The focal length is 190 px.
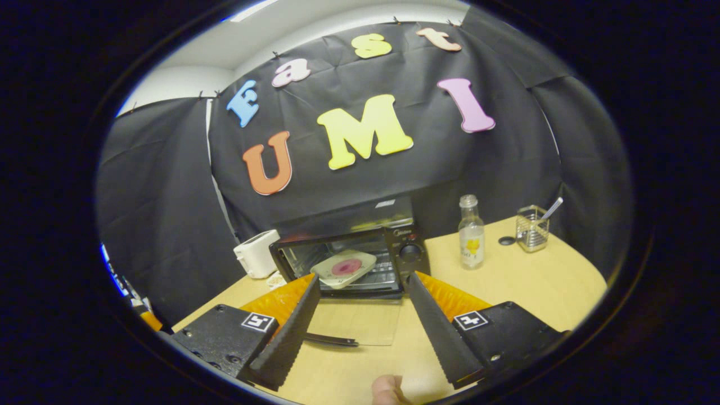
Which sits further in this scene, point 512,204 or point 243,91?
point 243,91

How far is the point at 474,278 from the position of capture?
0.323 metres

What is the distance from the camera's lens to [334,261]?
516mm

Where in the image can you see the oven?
[393, 247]

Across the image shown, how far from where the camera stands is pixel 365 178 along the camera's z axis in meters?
0.703

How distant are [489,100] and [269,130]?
1025 millimetres

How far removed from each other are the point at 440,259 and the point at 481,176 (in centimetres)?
41.4

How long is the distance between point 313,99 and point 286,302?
864mm

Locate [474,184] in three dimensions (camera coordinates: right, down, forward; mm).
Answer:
(445, -96, 607)

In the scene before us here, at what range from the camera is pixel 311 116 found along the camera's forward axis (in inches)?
27.08

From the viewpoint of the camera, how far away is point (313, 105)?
26.62 inches

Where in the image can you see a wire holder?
(532, 228)

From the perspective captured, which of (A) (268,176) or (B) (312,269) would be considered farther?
(A) (268,176)

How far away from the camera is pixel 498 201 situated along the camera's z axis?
58.9 centimetres

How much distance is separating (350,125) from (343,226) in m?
0.504

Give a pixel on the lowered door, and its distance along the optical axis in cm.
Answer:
(360, 325), 29.3 cm

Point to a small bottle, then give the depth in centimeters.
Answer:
(471, 233), 34.6 centimeters

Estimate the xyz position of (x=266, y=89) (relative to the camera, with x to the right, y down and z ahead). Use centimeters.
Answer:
(-51.9, -72.2, 68.4)

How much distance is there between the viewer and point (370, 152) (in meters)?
0.678

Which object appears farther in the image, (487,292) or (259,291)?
(259,291)

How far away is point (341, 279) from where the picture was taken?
42.0 cm
